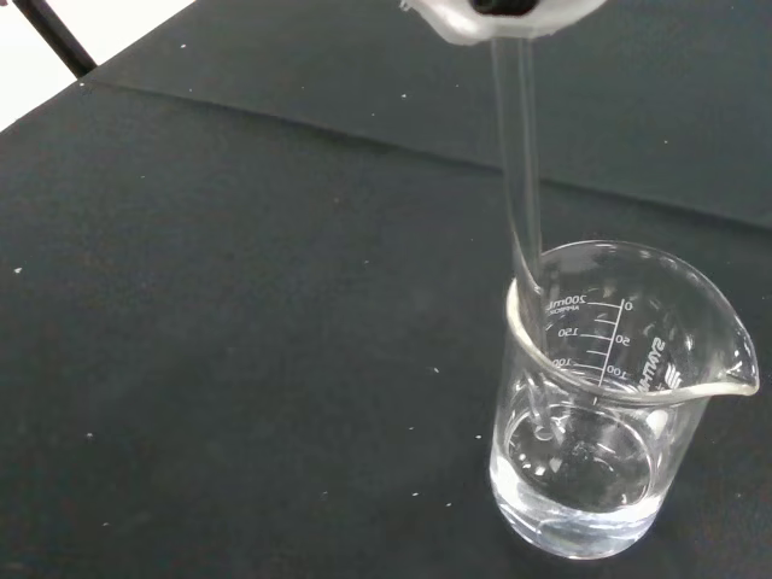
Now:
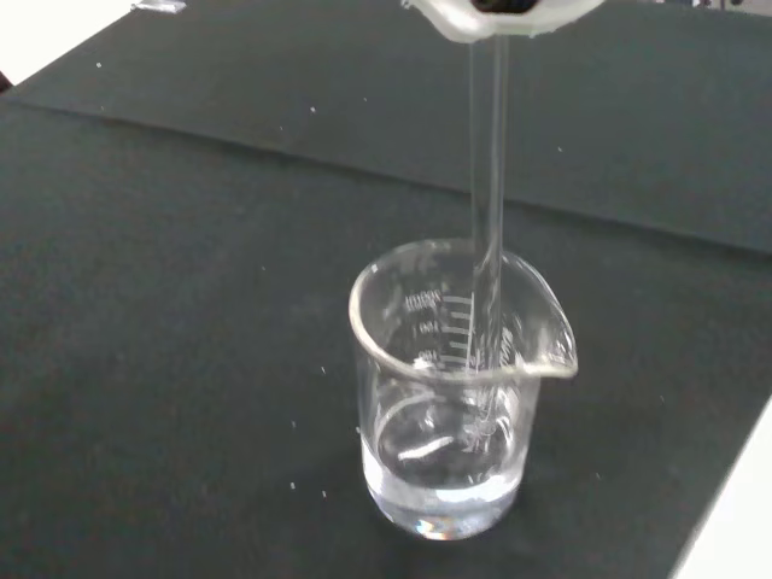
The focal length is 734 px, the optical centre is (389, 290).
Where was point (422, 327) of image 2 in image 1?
[561, 331]
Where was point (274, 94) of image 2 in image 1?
[363, 79]
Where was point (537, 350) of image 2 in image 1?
[707, 364]
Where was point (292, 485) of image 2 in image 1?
[415, 492]
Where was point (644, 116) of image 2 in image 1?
[756, 108]
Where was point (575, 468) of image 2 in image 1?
[716, 487]
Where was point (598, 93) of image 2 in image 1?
[705, 83]
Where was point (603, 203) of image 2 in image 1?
[721, 200]
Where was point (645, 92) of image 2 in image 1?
[755, 82]
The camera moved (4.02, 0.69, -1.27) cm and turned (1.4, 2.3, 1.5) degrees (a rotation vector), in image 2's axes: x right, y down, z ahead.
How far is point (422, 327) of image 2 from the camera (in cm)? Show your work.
Same point in image 1: (561, 331)
Lens distortion: small
Corrected for the turn = (561, 331) rotated by (-1.4, -2.3, -1.5) degrees = (532, 344)
Shift in x = 532 - 422 = 110 px
Pixels from centre = 532 - 389 = 143 px
Depth = (focal length * move right - pixels from centre * move ahead) / shift = (734 * 4.02 - 143 * (-1.27)) / 110 = (2950.68 - (-181.61)) / 110 = 3132.29 / 110 = 28.5 cm
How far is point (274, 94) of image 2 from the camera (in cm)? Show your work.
Same point in image 1: (363, 79)
Lens distortion: small
Corrected for the turn = (363, 79) rotated by (-1.4, -2.3, -1.5) degrees = (328, 99)
Shift in x = 328 - 274 = 54 px
Pixels from centre = 328 - 389 = -61 px
Depth = (focal length * move right - pixels from centre * move ahead) / shift = (734 * 4.02 - (-61) * (-1.27)) / 54 = (2950.68 - 77.47) / 54 = 2873.21 / 54 = 53.2 cm
